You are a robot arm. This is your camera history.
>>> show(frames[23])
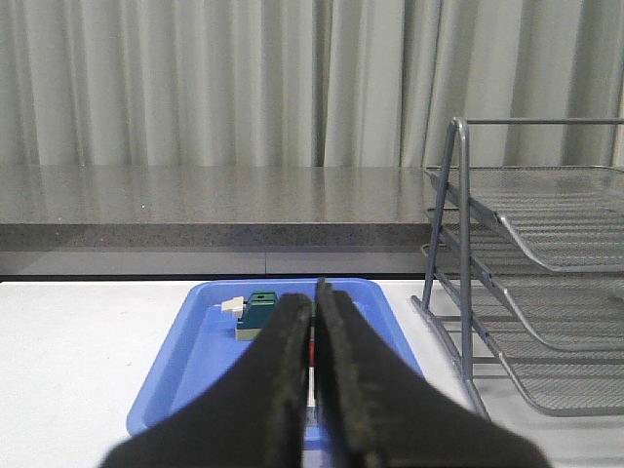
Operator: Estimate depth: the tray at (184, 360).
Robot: 0.52 metres from the camera.
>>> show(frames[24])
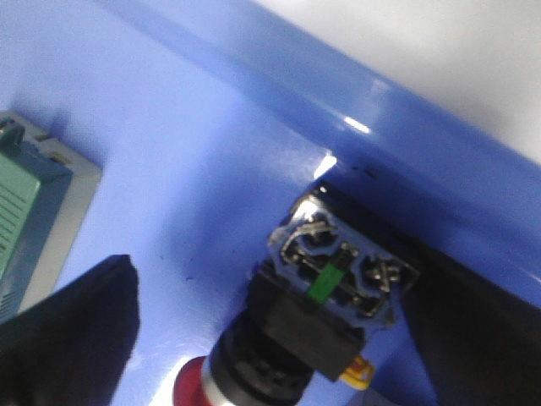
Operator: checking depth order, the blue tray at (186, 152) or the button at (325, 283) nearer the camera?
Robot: That's the button.
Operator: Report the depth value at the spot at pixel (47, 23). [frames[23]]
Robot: 1.21 metres.
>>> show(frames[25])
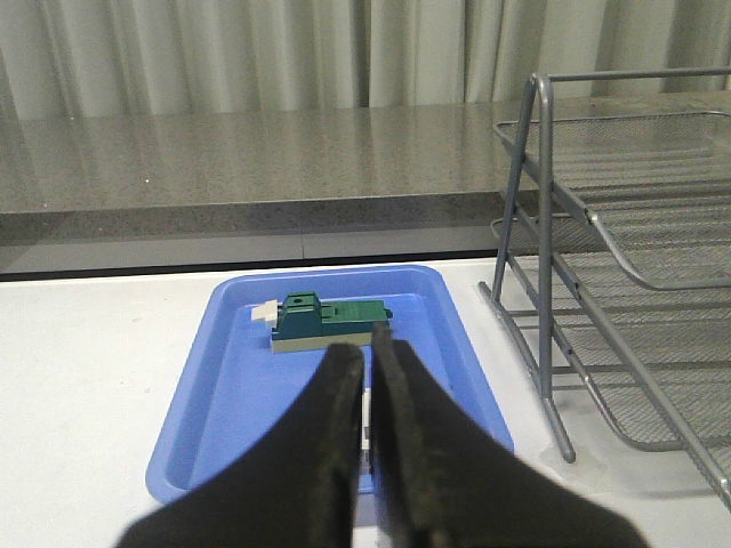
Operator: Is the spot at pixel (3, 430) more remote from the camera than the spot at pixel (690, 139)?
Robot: no
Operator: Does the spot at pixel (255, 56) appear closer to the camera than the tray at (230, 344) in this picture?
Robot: no
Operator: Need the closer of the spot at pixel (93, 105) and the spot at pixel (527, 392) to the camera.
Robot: Pretty sure it's the spot at pixel (527, 392).
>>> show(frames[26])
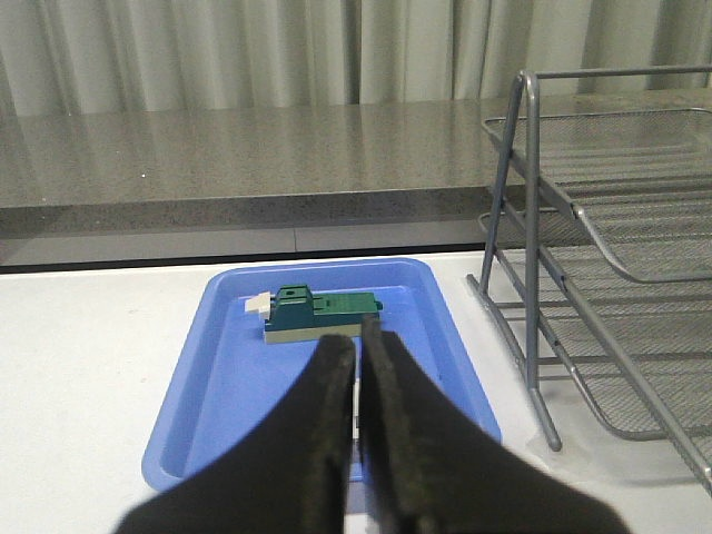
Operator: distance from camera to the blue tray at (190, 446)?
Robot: Close to 0.43 metres.
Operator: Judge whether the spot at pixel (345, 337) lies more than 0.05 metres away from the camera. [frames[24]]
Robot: yes
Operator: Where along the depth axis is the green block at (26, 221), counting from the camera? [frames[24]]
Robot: Looks like 0.13 metres.
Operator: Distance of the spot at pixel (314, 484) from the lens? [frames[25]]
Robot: About 0.07 metres from the camera.
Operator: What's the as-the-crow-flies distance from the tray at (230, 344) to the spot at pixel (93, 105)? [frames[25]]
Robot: Estimated: 0.86 metres.
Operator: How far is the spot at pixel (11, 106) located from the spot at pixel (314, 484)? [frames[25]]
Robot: Best guess: 1.40 metres.
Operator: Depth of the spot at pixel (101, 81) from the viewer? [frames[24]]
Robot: About 0.14 metres from the camera.
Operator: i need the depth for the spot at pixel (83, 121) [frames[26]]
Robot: It's 1.15 metres away.
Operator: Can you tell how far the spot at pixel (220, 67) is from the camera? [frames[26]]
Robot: I'd estimate 1.14 metres.
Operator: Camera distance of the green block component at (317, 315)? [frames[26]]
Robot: 0.55 metres from the camera.
